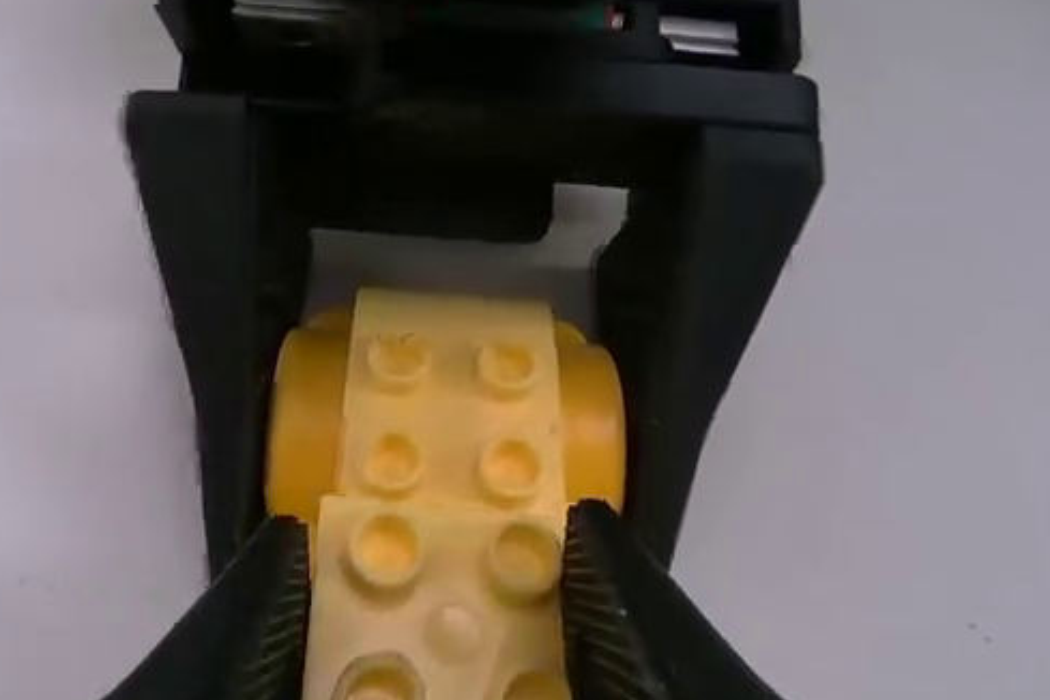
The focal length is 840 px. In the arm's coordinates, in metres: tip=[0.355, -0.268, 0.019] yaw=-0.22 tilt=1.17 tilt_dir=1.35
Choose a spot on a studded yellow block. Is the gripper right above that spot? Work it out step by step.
Studded yellow block: pixel (451, 623)
Going straight down, the gripper lands at: (437, 584)
Gap right in the image ≈ 0.002 m
Gap up in the image ≈ -0.005 m
Image right, in the arm's axes = (cos(yaw), sin(yaw)) = (cos(-0.22), sin(-0.22)) = (0.976, -0.218)
Image up, in the arm's axes = (-sin(yaw), cos(yaw)) = (0.218, 0.976)
Move = gap right · image right + gap up · image up = 0.002 · (0.976, -0.218) + (-0.005) · (0.218, 0.976) = (0.001, -0.005) m
New position = tip + move = (0.355, -0.268) + (0.001, -0.005) = (0.356, -0.273) m
Distance to move = √(0.001² + (-0.005)²) = 0.005 m
Lined up (within 0.02 m)? 0.005 < 0.02, so yes
